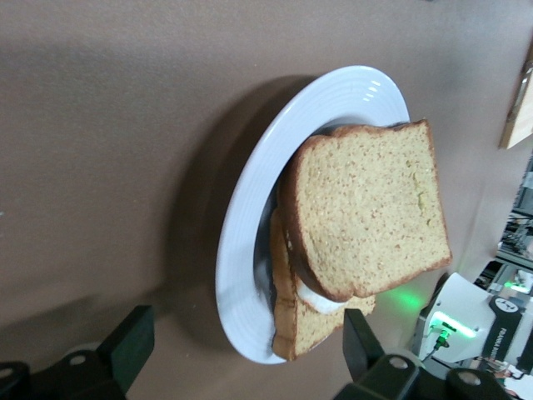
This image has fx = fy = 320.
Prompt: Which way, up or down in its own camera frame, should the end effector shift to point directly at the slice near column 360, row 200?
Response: Up

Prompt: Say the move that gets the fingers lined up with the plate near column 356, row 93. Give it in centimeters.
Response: 6.5 cm right, 12.8 cm up

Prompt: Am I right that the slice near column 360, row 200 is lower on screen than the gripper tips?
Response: No

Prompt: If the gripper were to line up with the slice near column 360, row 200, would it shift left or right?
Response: Right

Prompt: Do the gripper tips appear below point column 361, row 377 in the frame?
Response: No

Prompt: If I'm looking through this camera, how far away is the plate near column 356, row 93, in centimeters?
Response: 20.3 cm

